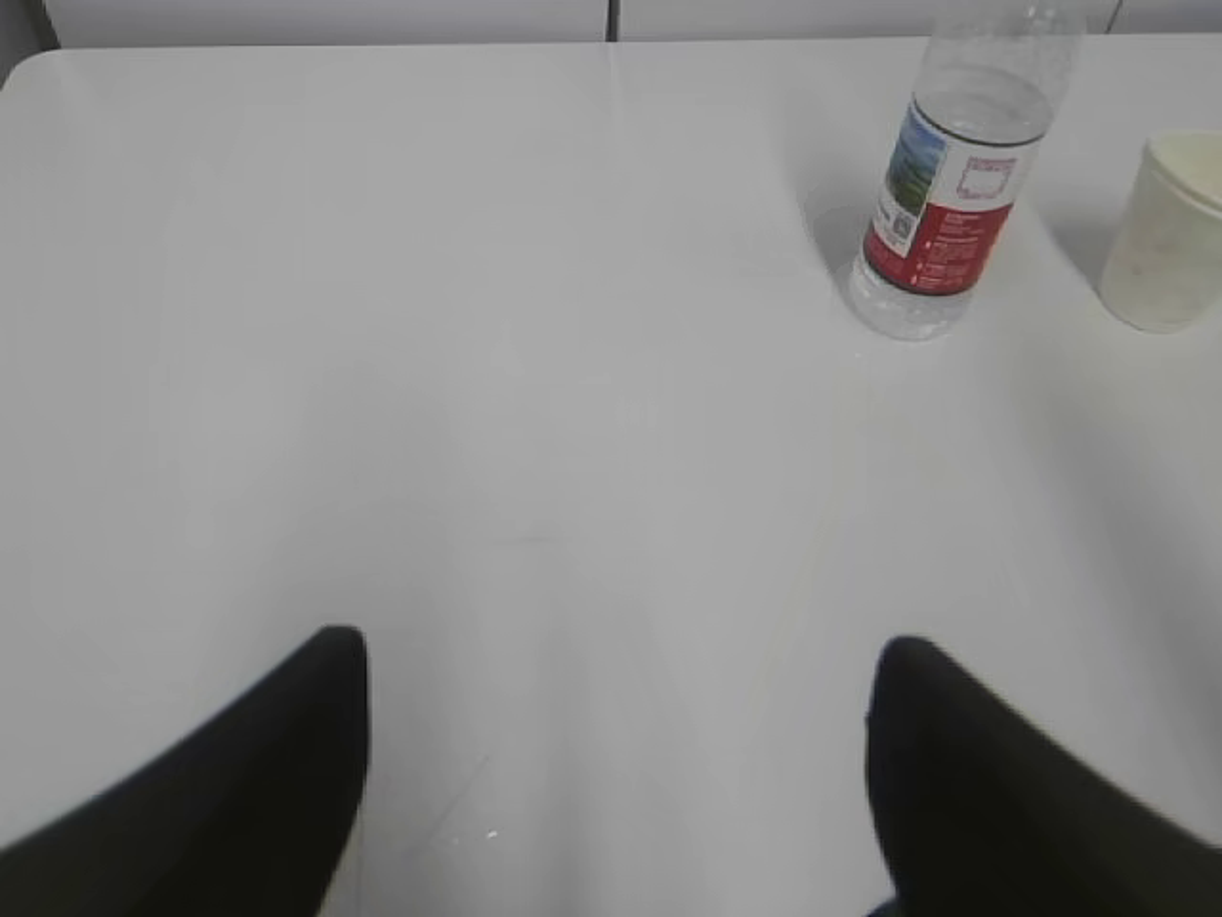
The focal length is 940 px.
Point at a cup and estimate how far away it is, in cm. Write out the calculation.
Pixel: (1175, 232)
Endpoints: (1159, 134), (1159, 333)
Apparent size = 333 - 134 = 199 px
Actual size ≈ 10.1 cm
Distance from the camera = focal length · actual size / apparent size = 940 · 10.1 / 199 = 47.7 cm
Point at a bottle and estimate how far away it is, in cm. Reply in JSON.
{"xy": [946, 203], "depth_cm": 42.4}
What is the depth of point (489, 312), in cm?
48.7
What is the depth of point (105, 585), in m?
0.374
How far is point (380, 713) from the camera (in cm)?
34.4
